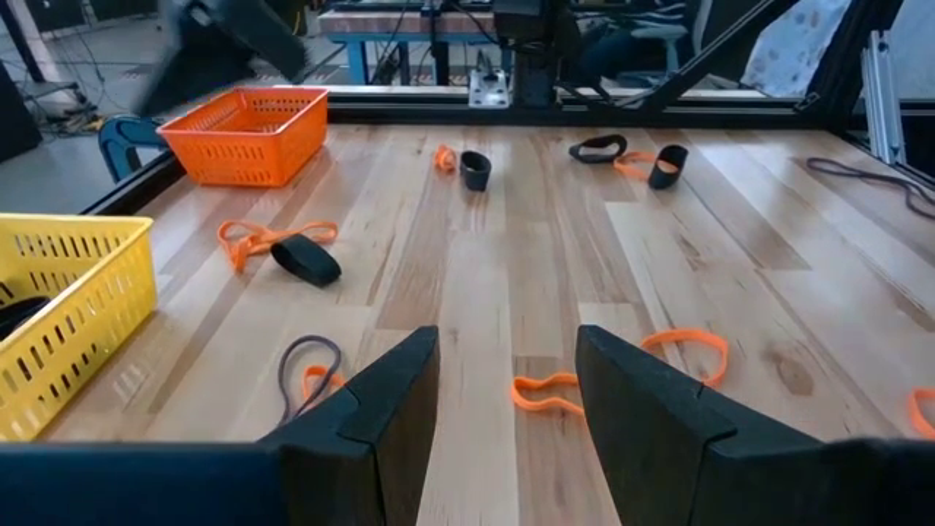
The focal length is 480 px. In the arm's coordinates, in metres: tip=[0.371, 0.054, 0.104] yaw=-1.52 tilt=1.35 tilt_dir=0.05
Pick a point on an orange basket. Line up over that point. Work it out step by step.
Orange basket: at (244, 140)
Where the gripper would land: below the picture
Offset right in the picture ≈ -0.211 m
Offset up in the picture ≈ 0.327 m
Picture right, in the arm's axes = (cos(yaw), sin(yaw)) = (cos(-1.52), sin(-1.52)) = (0.051, -0.999)
Picture up, in the arm's axes = (-sin(yaw), cos(yaw)) = (0.999, 0.051)
Move = offset right × picture right + offset up × picture up = -0.211 × (0.051, -0.999) + 0.327 × (0.999, 0.051) = (0.316, 0.227) m
Target = tip + move = (0.371, 0.054) + (0.316, 0.227) = (0.687, 0.281) m
Length of the move = √(0.316² + 0.227²) = 0.389 m
Lined up already (within 0.02 m)? 0.389 ≥ 0.02, so no
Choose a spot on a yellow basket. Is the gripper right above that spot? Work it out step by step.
Yellow basket: at (76, 260)
Where the gripper would land: below the picture
Offset right in the picture ≈ -0.257 m
Offset up in the picture ≈ 0.165 m
Picture right, in the arm's axes = (cos(yaw), sin(yaw)) = (cos(-1.52), sin(-1.52)) = (0.051, -0.999)
Picture up, in the arm's axes = (-sin(yaw), cos(yaw)) = (0.999, 0.051)
Move = offset right × picture right + offset up × picture up = -0.257 × (0.051, -0.999) + 0.165 × (0.999, 0.051) = (0.152, 0.265) m
Target = tip + move = (0.371, 0.054) + (0.152, 0.265) = (0.523, 0.319) m
Length of the move = √(0.152² + 0.265²) = 0.305 m
Lined up (within 0.02 m)? 0.305 ≥ 0.02, so no
